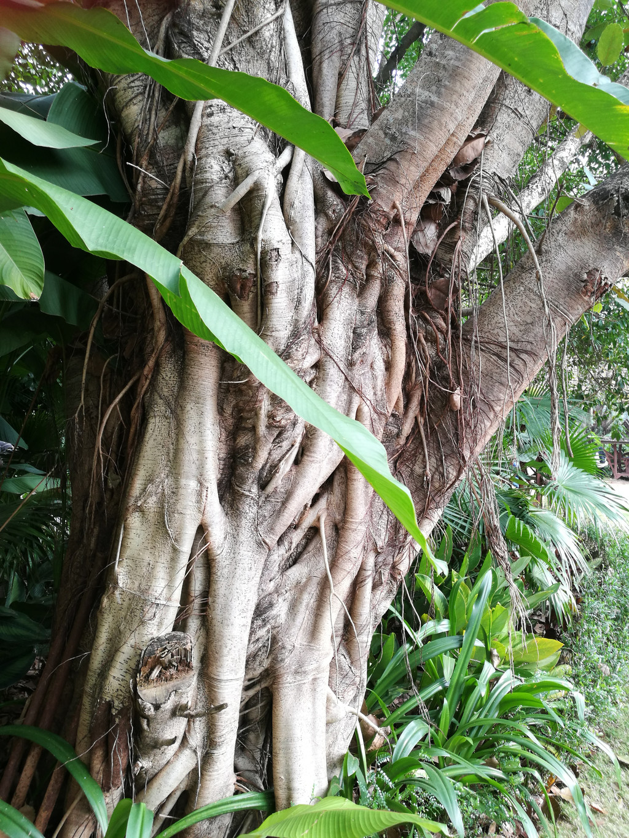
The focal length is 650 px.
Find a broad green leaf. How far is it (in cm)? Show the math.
Pixel: (468, 644)
Endpoints: (452, 712), (489, 573)
Apparent size = √((489 - 452)² + (712 - 573)²) = 144 px
Real size ≈ 40.2 cm
Depth = focal length × real size / apparent size = 650 × 40.2 / 144 = 181.5 cm
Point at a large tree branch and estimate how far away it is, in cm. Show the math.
Pixel: (529, 195)
Endpoints: (467, 267), (586, 131)
Apparent size = √((586 - 467)² + (267 - 131)²) = 181 px
Real size ≈ 49.3 cm
Depth = focal length × real size / apparent size = 650 × 49.3 / 181 = 177.0 cm
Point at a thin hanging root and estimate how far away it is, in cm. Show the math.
Pixel: (550, 331)
Endpoints: (497, 197), (555, 474)
Apparent size = √((555 - 497)² + (474 - 197)²) = 283 px
Real size ≈ 61.7 cm
Depth = focal length × real size / apparent size = 650 × 61.7 / 283 = 141.7 cm
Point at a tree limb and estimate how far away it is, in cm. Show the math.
Pixel: (397, 54)
Endpoints: (376, 89), (421, 23)
Apparent size = √((421 - 376)² + (89 - 23)²) = 80 px
Real size ≈ 28.2 cm
Depth = focal length × real size / apparent size = 650 × 28.2 / 80 = 229.1 cm
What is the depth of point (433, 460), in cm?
150.8
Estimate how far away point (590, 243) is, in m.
1.455
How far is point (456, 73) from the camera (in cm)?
128.6
